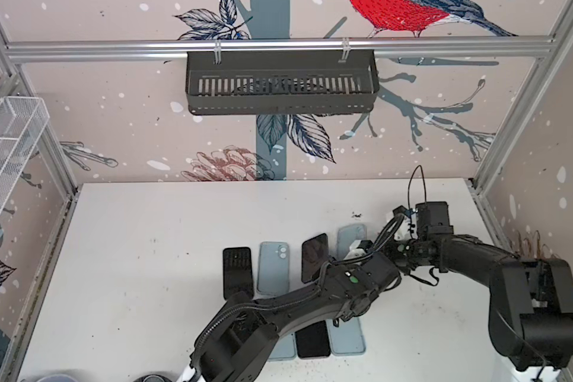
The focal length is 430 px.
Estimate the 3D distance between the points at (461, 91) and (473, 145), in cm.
19.6
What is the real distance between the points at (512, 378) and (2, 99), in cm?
105.1
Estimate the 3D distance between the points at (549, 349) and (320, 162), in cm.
79.9
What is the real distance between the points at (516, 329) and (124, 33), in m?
0.934
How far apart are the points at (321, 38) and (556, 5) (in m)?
0.491
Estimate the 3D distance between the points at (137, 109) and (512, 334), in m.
0.949
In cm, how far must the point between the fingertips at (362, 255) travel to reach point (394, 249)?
11.0
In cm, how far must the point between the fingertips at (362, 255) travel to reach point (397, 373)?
27.2
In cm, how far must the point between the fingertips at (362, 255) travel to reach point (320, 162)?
34.0
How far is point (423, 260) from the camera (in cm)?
82.7
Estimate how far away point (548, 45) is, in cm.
95.3
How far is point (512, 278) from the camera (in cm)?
56.2
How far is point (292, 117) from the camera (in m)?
1.148
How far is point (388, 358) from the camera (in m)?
0.910
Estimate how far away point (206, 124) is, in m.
1.151
